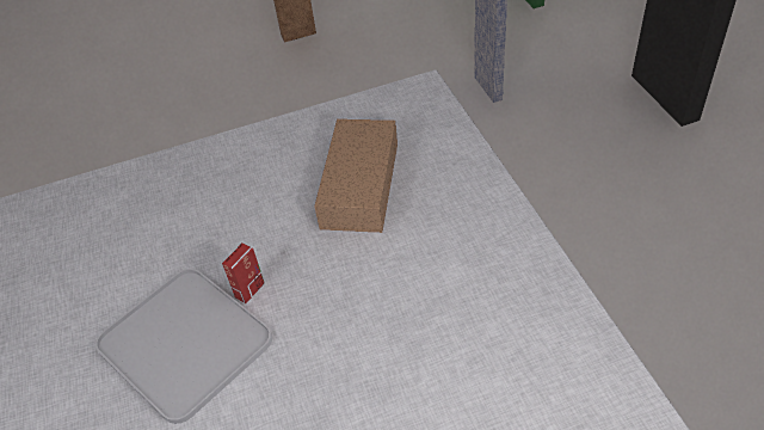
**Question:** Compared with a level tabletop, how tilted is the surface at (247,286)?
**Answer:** 90°.

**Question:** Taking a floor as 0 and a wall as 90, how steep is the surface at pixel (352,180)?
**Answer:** 0°.

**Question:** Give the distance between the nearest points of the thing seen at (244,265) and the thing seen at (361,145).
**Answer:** 0.121 metres.

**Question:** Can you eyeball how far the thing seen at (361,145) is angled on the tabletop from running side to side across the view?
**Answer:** 82°.

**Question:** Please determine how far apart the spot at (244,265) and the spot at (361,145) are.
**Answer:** 0.284 metres.

